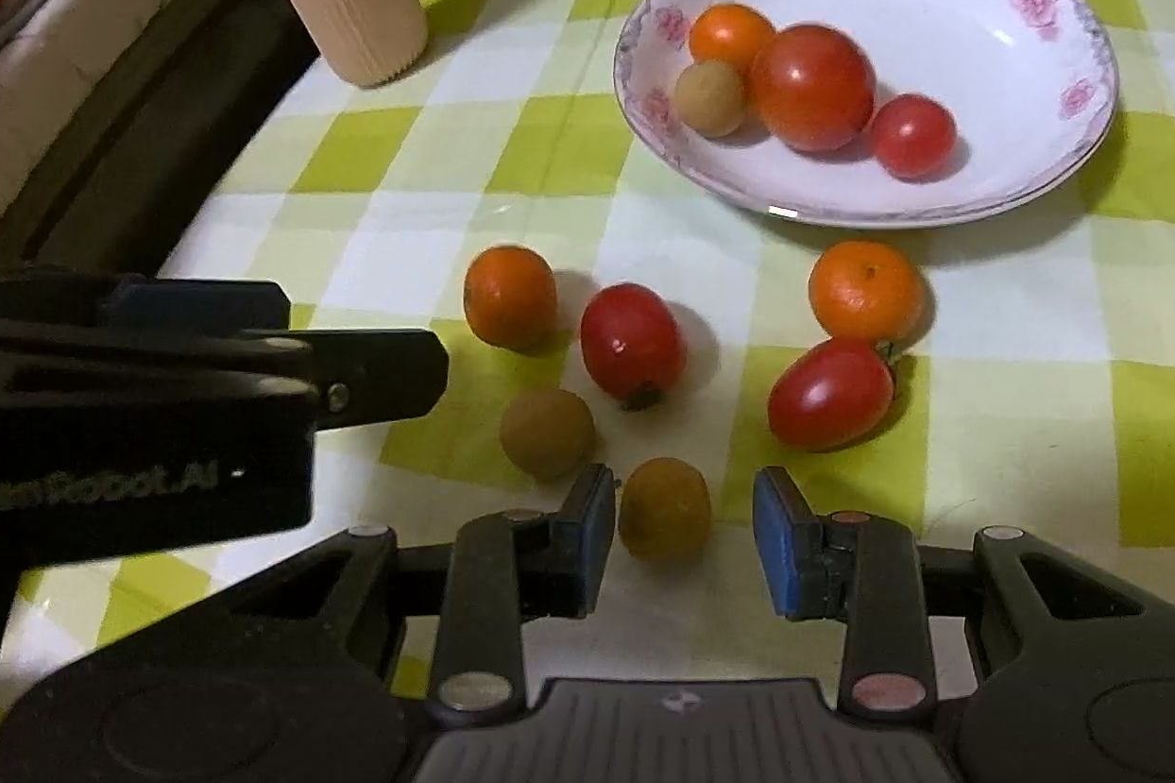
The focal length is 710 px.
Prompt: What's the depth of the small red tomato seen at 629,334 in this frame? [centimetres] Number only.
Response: 19.6

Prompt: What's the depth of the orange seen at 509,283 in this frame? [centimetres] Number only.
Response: 20.9

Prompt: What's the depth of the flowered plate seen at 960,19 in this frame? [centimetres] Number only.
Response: 26.2

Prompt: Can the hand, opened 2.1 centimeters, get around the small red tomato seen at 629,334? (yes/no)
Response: No

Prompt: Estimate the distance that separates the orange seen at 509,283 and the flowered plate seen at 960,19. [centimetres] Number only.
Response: 21.2

